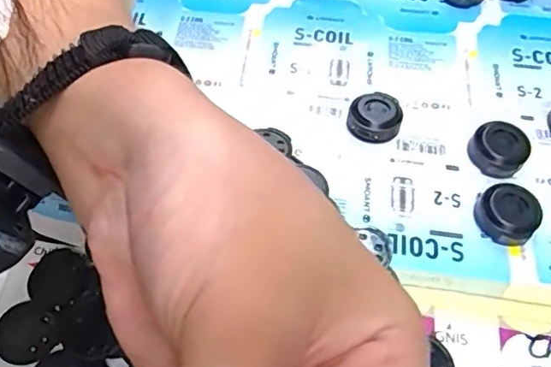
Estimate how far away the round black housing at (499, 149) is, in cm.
30.3
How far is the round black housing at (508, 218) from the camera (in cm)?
28.0
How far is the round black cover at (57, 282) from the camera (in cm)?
27.1
